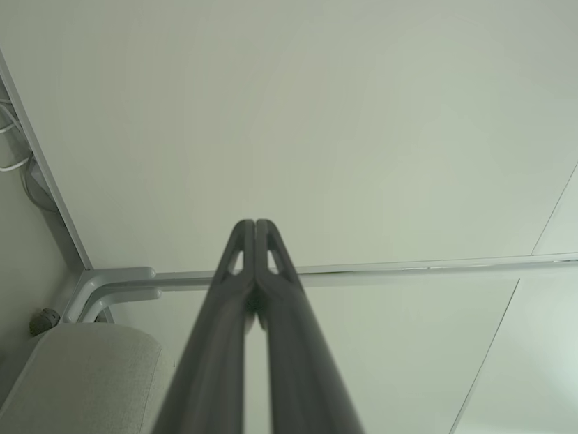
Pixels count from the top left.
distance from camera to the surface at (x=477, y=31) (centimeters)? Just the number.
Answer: 61.9
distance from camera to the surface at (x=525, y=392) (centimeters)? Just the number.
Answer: 131.5
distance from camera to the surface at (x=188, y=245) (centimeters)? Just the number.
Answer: 85.4
